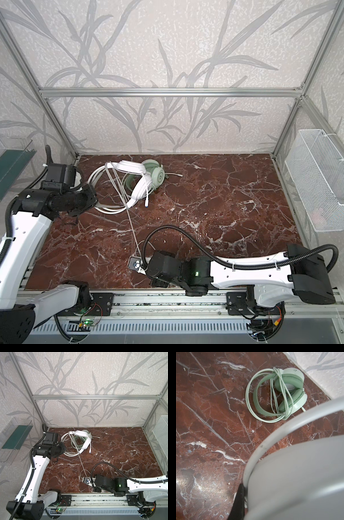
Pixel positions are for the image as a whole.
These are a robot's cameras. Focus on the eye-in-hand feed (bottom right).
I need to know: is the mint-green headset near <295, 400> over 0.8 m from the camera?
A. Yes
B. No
B. No
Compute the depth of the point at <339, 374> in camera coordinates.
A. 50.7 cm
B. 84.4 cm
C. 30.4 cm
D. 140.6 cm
A. 50.7 cm
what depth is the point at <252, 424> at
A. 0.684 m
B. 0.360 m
B. 0.360 m
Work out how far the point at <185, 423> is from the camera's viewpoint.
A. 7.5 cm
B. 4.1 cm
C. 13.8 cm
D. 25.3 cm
D. 25.3 cm
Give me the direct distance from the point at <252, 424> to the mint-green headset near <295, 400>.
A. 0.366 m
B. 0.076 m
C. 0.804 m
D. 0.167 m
D. 0.167 m
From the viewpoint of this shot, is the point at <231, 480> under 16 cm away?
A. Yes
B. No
B. No
